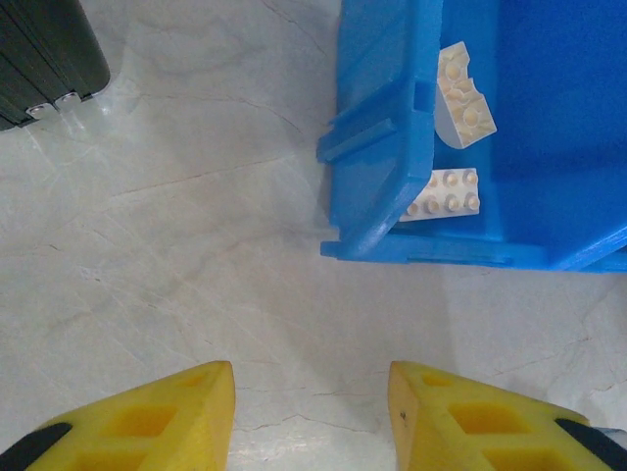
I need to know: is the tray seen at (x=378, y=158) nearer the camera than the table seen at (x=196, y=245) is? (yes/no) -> Yes.
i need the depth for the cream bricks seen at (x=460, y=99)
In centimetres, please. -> 25.4
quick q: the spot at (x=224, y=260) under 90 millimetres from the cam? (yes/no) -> No.
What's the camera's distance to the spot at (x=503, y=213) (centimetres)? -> 27.9
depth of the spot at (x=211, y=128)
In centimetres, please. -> 22.8
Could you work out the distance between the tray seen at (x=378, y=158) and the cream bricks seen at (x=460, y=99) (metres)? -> 0.122
